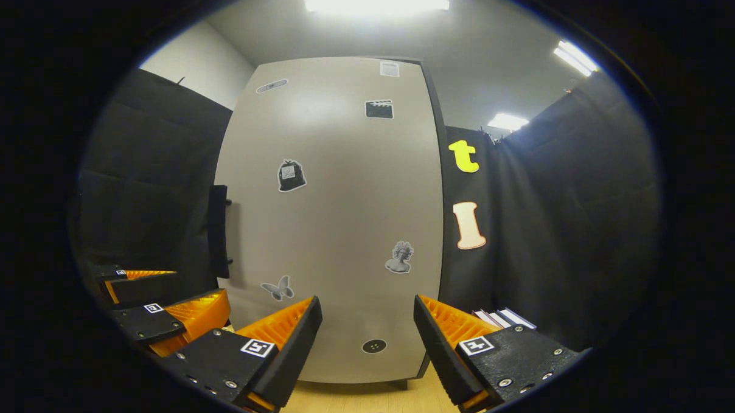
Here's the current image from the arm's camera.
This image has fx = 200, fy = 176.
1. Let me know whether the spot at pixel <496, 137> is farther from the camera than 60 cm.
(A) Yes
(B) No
(A)
